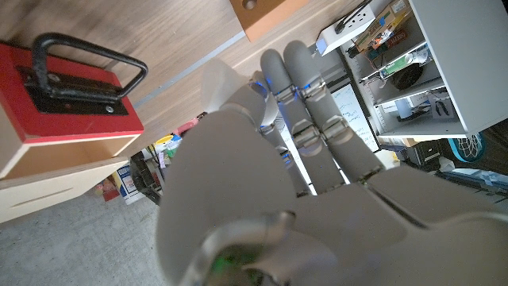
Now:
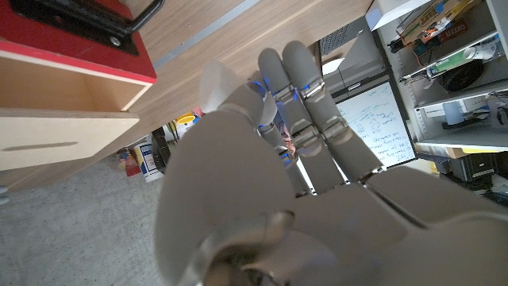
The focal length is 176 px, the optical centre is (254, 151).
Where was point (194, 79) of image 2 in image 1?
[171, 109]
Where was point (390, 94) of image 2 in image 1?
[353, 94]
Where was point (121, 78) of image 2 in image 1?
[116, 137]
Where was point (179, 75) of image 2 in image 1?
[158, 109]
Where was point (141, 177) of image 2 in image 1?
[121, 200]
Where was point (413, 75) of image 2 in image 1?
[369, 76]
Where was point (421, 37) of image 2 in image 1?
[372, 45]
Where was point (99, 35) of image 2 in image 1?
[96, 108]
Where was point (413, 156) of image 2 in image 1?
[377, 148]
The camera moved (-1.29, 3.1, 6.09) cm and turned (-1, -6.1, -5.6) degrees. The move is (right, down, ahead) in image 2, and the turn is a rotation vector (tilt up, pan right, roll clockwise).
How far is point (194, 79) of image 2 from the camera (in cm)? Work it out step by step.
Match in image 1: (171, 109)
Lens distortion: small, but non-square pixels can throw off triangulation
Depth ≈ 43.3 cm
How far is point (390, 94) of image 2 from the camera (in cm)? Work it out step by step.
Match in image 1: (353, 94)
Lens distortion: small
Corrected for the turn = (353, 94) rotated by (1, 6.1, 5.6) degrees = (386, 98)
Disparity in x = 386 - 390 = -4 px, too small to triangulate
Depth ≈ 176.6 cm
